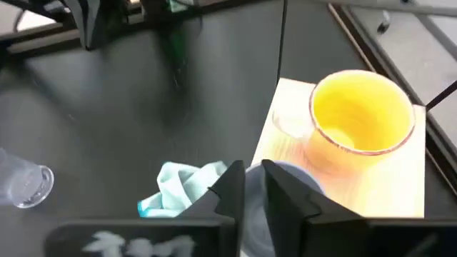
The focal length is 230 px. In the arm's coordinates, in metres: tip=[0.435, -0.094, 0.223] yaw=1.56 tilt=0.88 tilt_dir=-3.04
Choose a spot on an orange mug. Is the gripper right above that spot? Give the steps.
Orange mug: pixel (360, 118)
Spot straight below the gripper: (260, 226)
Gap right in the picture: about 0.117 m
Gap up in the picture: about 0.096 m
Picture right, in the arm's axes = (cos(yaw), sin(yaw)) = (cos(1.56), sin(1.56)) = (0.011, 1.000)
Picture up, in the arm's axes = (-sin(yaw), cos(yaw)) = (-1.000, 0.011)
Move = gap right * picture right + gap up * picture up = 0.117 * (0.011, 1.000) + 0.096 * (-1.000, 0.011) = (-0.095, 0.118) m
Goal = tip + move = (0.435, -0.094) + (-0.095, 0.118) = (0.340, 0.024) m
Distance to move = sqrt((-0.095)^2 + 0.118^2) = 0.151 m
Lined up (within 0.02 m)? 0.151 >= 0.02, so no
